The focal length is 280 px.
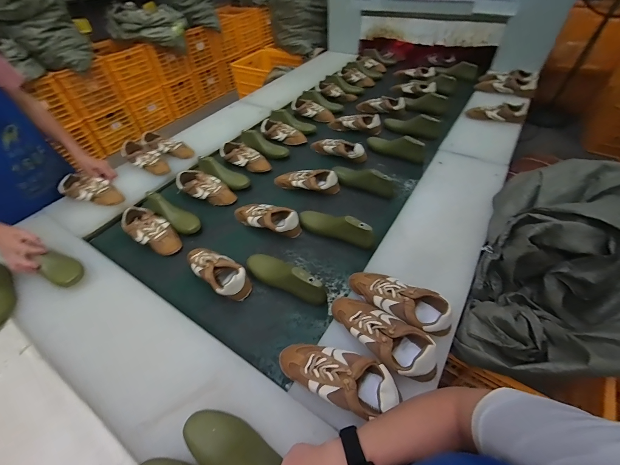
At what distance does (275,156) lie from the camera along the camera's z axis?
1188 millimetres

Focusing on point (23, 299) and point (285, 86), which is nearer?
point (23, 299)

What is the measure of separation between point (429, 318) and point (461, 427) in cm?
30.9

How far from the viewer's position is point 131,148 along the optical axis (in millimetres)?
1137

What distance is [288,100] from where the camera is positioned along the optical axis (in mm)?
1497

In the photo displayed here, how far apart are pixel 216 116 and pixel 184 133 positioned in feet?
0.607

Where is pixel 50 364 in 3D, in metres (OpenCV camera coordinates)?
(-0.563, 0.287, 0.608)

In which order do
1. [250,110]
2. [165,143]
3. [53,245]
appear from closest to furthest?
[53,245], [165,143], [250,110]

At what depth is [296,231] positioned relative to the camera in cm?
90.5

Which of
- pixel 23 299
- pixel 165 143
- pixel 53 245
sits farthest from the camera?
pixel 165 143

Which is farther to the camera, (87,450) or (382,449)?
(87,450)

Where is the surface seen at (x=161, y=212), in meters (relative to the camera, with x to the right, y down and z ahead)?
(-0.495, -0.066, 0.937)

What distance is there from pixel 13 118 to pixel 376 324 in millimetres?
1271

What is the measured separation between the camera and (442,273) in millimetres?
765

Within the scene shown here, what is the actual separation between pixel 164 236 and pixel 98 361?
0.381 m

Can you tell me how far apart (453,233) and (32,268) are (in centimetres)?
116.0

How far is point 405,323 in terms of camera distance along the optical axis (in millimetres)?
590

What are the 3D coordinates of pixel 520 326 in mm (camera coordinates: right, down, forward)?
(457, 205, 608)

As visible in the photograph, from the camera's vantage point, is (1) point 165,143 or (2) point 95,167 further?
(1) point 165,143

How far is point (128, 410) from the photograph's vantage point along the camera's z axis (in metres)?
0.544

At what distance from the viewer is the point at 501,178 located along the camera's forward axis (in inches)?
39.13

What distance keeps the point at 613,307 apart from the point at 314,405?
0.704 metres

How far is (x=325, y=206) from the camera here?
3.213ft
